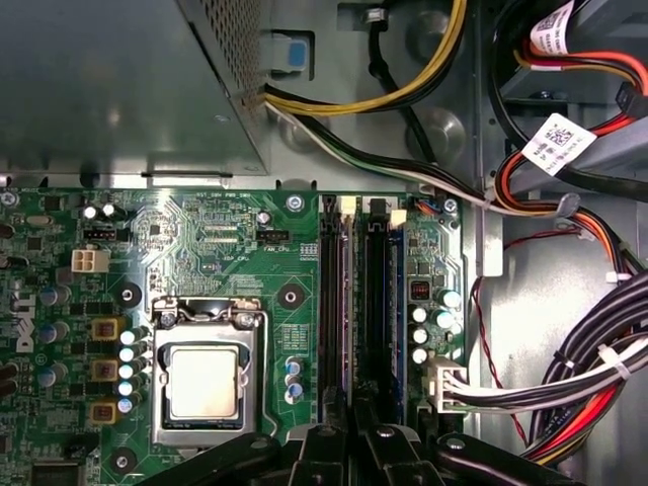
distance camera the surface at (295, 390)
Around 182 millimetres.
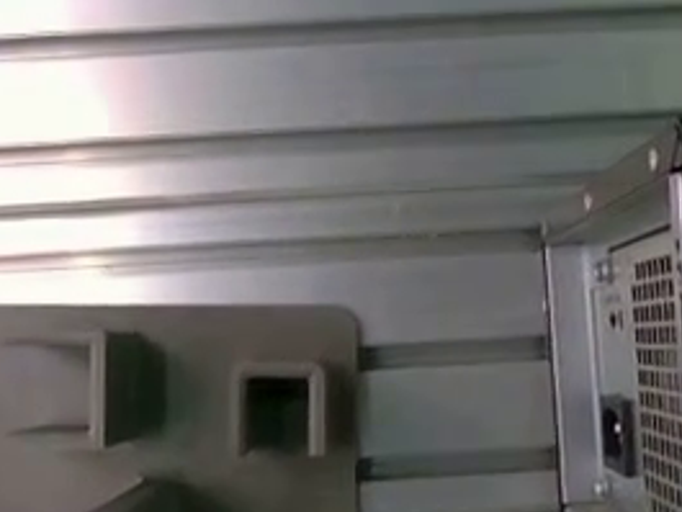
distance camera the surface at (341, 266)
Around 369 millimetres.
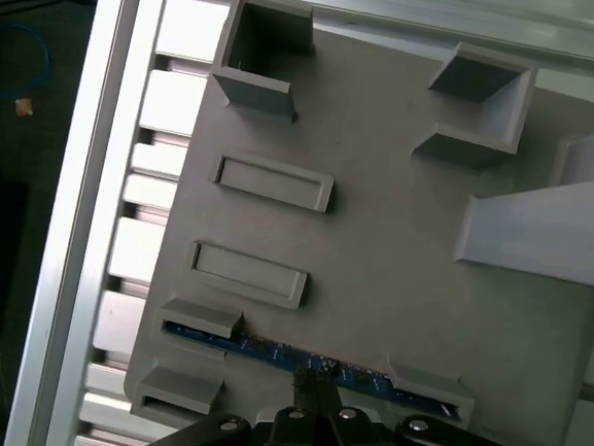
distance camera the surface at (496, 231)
Around 165 millimetres.
